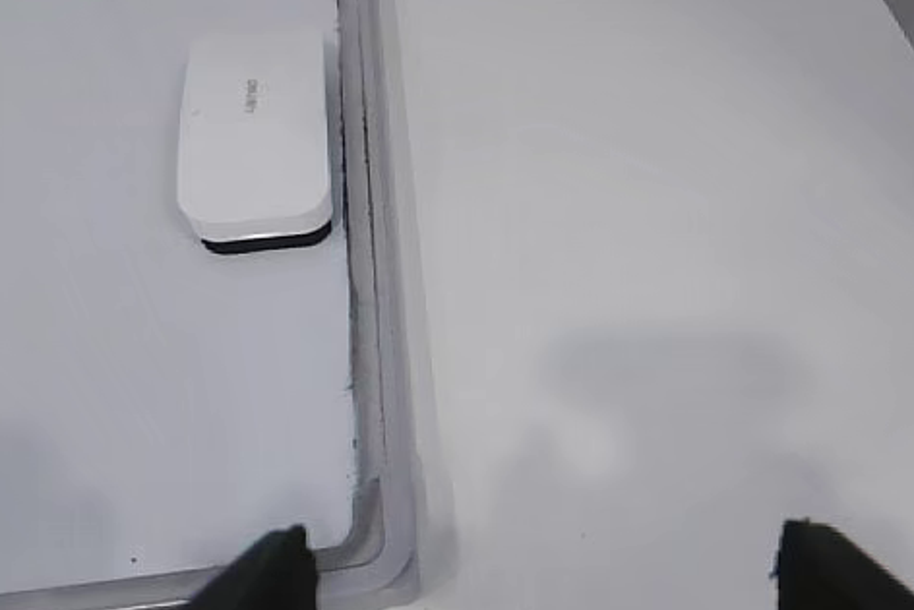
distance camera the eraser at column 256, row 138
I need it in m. About 0.402m from the camera.
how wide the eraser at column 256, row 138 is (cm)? That'd be about 6.4cm.
